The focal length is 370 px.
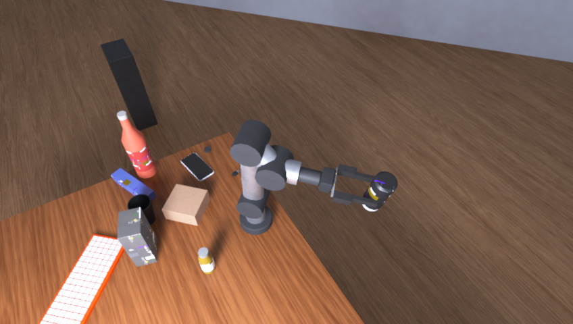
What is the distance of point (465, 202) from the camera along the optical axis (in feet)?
7.25

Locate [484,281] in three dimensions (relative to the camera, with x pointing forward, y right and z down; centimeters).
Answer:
(188.3, 101.9, 61.8)

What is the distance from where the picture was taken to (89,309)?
1084 millimetres

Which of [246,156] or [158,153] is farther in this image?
[158,153]

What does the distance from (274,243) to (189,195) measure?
34.9 centimetres

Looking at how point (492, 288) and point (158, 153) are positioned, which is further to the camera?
point (158, 153)

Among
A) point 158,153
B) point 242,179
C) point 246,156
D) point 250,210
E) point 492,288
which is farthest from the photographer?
point 158,153

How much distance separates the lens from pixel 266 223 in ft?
4.12

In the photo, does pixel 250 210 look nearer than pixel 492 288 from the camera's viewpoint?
Yes

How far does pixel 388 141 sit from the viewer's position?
2.56m

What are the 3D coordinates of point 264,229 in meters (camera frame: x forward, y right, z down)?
(1.249, -0.075, 0.230)

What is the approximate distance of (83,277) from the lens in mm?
1147

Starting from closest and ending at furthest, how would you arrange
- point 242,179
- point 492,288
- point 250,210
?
point 242,179 → point 250,210 → point 492,288

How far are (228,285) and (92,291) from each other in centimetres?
40.9

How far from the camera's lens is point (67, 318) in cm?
106.7

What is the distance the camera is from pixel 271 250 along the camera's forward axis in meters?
1.22

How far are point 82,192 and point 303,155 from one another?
141.4cm

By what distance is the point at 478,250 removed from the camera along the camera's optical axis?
200.0 centimetres

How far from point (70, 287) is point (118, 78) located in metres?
1.54

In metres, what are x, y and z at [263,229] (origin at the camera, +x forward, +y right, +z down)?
(1.249, -0.077, 0.232)

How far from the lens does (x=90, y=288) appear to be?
1.12 m

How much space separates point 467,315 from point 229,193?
1.32 meters

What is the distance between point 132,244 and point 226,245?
29.9 cm
